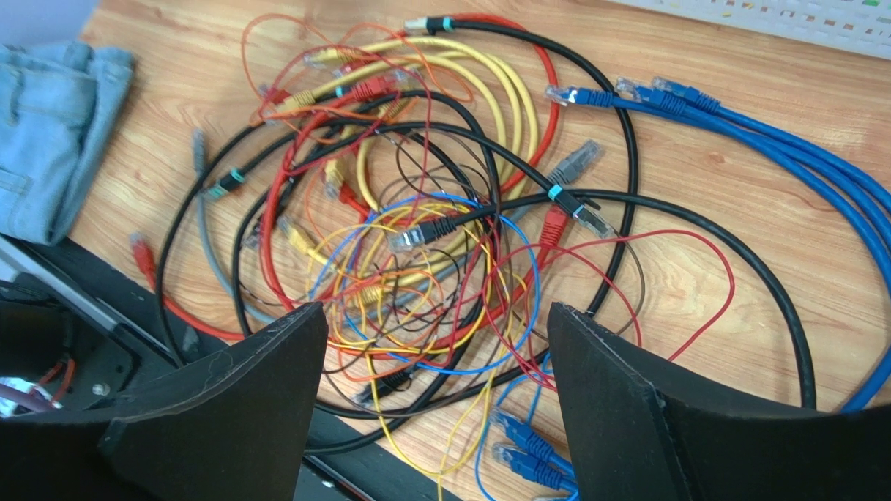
Looking down from my wrist, is the white basket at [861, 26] off to my left? Format: JSON

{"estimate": false}

Moving forward 10 cm along where it's aimed, does the hand stay short of the white basket? Format: JSON

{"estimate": true}

